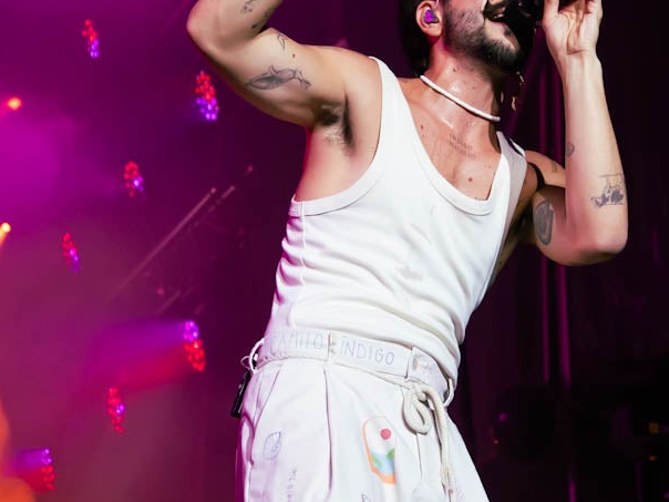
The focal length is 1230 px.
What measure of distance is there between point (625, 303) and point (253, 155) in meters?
3.34

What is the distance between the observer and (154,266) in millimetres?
8424

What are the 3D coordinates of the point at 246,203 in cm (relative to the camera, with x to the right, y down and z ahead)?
(-53, -29, 749)

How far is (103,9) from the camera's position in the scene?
813 cm

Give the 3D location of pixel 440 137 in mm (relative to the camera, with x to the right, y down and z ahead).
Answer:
(212, -226, 2460)

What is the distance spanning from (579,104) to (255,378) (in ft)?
2.82

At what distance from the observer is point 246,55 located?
7.18 ft

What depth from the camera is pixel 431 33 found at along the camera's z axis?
2.72 m

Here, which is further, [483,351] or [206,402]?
[206,402]

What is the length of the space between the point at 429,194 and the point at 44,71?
20.7 ft

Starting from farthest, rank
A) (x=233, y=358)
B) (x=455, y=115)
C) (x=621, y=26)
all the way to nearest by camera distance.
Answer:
(x=233, y=358) > (x=621, y=26) > (x=455, y=115)

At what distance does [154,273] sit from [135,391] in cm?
80

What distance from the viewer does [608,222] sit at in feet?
8.03

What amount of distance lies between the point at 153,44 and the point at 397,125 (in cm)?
616

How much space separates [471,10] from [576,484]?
10.0 ft

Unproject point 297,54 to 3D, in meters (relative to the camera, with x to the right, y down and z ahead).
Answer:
(-0.07, -0.36, 2.24)

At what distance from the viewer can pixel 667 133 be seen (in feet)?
14.3

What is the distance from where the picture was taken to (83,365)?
8402mm

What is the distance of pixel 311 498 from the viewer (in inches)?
75.9

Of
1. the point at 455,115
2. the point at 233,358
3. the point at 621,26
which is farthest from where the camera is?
the point at 233,358

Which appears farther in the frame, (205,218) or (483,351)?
(205,218)

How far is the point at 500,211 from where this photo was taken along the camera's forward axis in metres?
2.41

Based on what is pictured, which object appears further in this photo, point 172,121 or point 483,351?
point 172,121
